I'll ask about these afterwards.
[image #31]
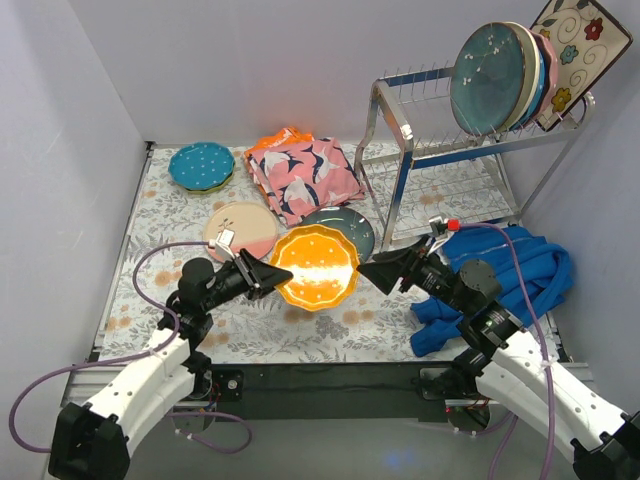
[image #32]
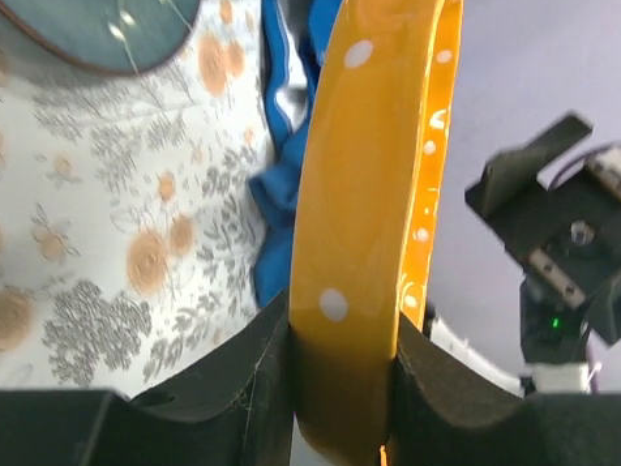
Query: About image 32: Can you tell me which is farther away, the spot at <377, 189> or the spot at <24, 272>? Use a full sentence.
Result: Comparing how far the spot at <377, 189> and the spot at <24, 272> are from the camera, the farther is the spot at <24, 272>.
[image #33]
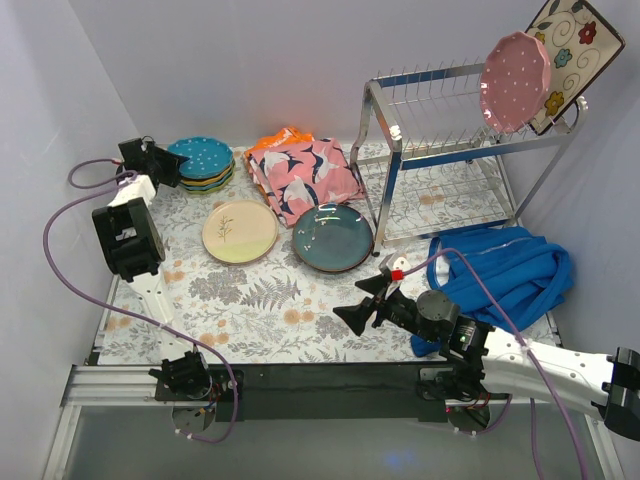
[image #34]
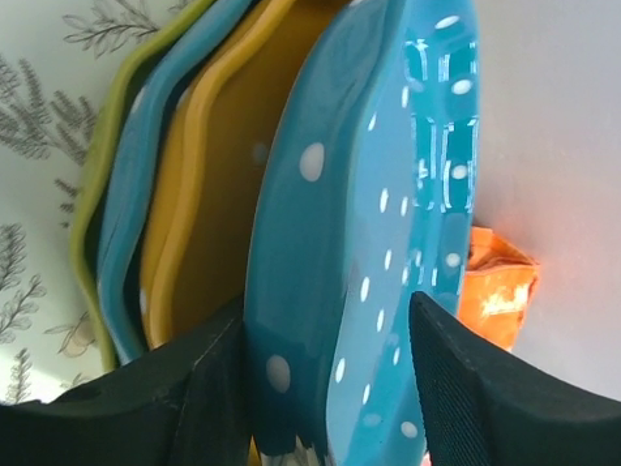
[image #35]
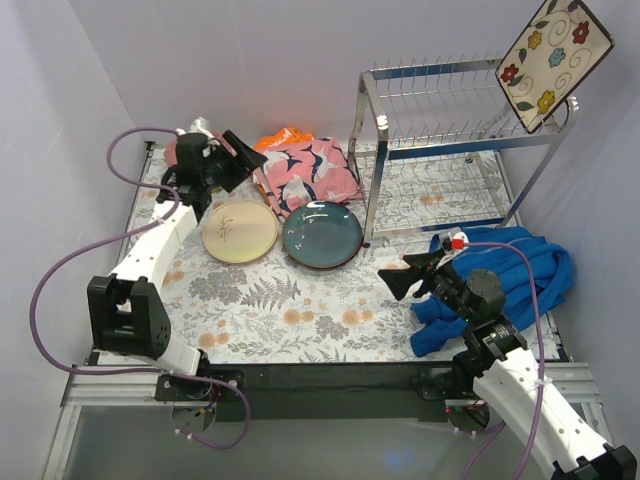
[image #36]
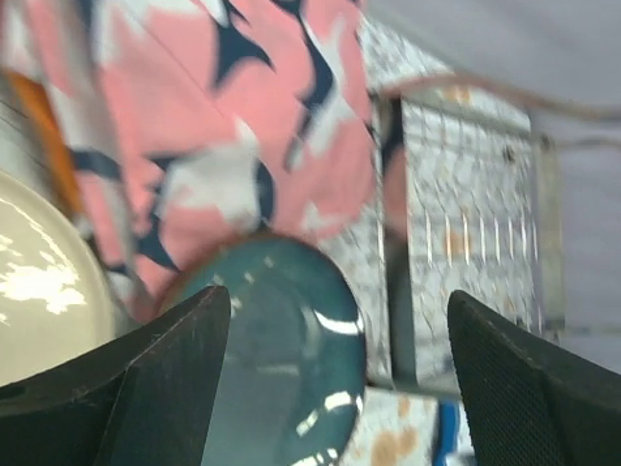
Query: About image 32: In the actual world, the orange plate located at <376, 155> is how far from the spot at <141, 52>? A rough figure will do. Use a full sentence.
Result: Taking depth into account, the orange plate located at <376, 155> and the spot at <141, 52> are 237 millimeters apart.
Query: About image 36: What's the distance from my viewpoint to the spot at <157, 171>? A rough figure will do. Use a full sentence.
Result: Seen from the camera, the spot at <157, 171> lies at a depth of 311 millimeters.
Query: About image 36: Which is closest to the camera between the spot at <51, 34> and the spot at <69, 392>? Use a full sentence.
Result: Comparing how far the spot at <51, 34> and the spot at <69, 392> are from the camera, the nearer is the spot at <69, 392>.
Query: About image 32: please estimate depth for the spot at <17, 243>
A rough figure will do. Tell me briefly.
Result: The spot at <17, 243> sits 245 millimeters from the camera.
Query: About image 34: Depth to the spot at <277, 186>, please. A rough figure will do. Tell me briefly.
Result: The spot at <277, 186> sits 103 millimeters from the camera.
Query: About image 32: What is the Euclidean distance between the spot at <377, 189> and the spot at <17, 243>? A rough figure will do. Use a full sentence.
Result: Going straight from the spot at <377, 189> to the spot at <17, 243> covers 210 millimeters.
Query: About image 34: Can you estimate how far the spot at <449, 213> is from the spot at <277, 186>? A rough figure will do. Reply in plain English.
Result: Straight-line distance, the spot at <277, 186> to the spot at <449, 213>: 140 millimeters.
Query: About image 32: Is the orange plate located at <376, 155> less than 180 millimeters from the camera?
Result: yes
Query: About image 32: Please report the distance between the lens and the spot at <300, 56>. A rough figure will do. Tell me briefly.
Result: The camera depth at the spot at <300, 56> is 529 millimeters.
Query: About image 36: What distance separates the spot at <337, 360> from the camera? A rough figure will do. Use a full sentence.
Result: Looking through the camera, the spot at <337, 360> is about 449 millimeters away.
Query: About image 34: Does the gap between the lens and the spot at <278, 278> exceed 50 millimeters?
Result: yes
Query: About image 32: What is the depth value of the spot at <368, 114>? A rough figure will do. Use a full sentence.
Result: The distance between the lens and the spot at <368, 114> is 101 millimeters.
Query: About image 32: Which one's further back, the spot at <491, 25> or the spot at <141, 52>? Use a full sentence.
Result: Of the two, the spot at <491, 25> and the spot at <141, 52>, the farther is the spot at <491, 25>.
